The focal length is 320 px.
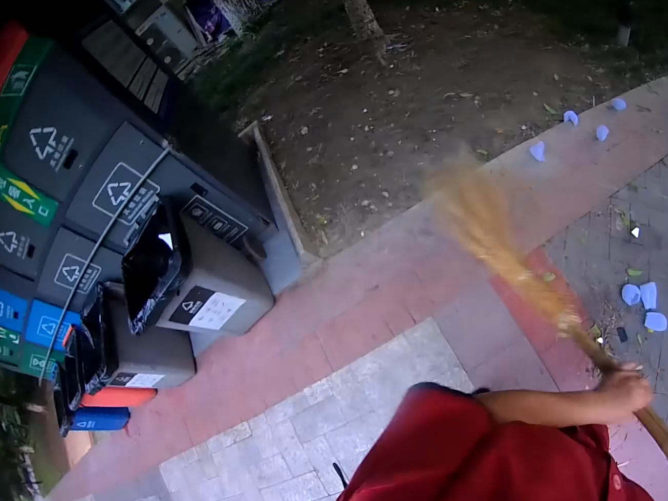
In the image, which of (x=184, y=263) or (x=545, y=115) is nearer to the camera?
(x=184, y=263)

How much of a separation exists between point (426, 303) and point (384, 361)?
33.1 centimetres

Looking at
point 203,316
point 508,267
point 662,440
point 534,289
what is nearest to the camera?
point 662,440

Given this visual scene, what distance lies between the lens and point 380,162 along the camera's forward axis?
1811 millimetres

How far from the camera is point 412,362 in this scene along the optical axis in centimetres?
130.9

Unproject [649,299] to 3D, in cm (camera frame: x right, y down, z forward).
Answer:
(137.2, 19.2, 85.4)

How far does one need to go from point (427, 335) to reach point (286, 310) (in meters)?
0.83

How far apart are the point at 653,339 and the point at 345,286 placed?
1.56 meters

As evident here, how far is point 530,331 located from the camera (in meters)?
1.07

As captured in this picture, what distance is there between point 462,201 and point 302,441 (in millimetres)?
1397

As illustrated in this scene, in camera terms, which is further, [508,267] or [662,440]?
[508,267]

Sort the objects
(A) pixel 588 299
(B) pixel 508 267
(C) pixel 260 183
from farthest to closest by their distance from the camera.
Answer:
(C) pixel 260 183, (A) pixel 588 299, (B) pixel 508 267

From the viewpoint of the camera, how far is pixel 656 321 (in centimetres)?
79.7

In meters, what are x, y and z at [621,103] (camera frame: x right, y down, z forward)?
(1.794, -1.076, 1.266)

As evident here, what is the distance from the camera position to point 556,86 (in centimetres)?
149.3

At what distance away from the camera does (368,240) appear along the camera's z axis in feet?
5.50

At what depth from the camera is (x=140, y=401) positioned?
7.610 ft

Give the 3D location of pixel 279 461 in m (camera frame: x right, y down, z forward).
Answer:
(-0.373, 1.143, 1.461)

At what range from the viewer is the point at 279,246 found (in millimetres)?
1868

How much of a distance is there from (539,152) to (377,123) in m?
1.01

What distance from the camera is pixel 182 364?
6.049ft

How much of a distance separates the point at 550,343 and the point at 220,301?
148.6 cm
